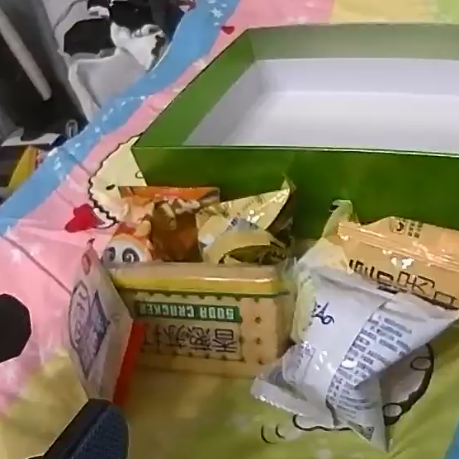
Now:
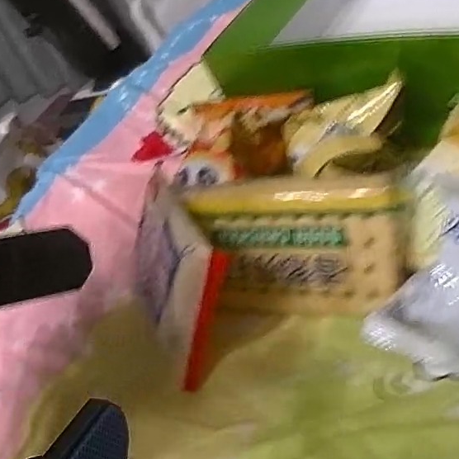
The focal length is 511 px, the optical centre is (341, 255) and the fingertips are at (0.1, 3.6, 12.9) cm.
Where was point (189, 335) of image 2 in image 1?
[112, 387]
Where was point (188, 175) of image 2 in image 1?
[115, 253]
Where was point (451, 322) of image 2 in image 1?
[315, 385]
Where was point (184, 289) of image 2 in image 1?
[109, 349]
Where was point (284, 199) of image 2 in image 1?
[192, 281]
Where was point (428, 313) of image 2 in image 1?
[299, 378]
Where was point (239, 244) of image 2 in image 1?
[155, 315]
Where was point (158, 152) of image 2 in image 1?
[88, 224]
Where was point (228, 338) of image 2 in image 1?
[144, 391]
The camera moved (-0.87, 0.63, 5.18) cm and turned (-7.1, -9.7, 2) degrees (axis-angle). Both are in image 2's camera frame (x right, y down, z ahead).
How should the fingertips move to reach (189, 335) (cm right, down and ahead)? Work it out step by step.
In image 1: (112, 387)
Lens distortion: too large to triangulate
Depth by eye ≈ 19.3 cm
Right of the camera ≈ -6.0 cm
Down from the camera ≈ 3.1 cm
Offset = (right, down, depth) − fingertips = (-6.0, 3.1, 19.3) − (0.1, 3.6, 12.9) = (-6.1, -0.5, 6.4) cm
Between the fingers? no
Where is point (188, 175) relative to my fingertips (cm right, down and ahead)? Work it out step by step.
In image 1: (115, 253)
Lens distortion: too large to triangulate
Depth by eye ≈ 23.4 cm
Right of the camera ≈ -7.3 cm
Down from the camera ≈ -3.8 cm
Offset = (right, down, depth) − fingertips = (-7.3, -3.8, 23.4) − (0.1, 3.6, 12.9) = (-7.4, -7.4, 10.5) cm
Between the fingers? no
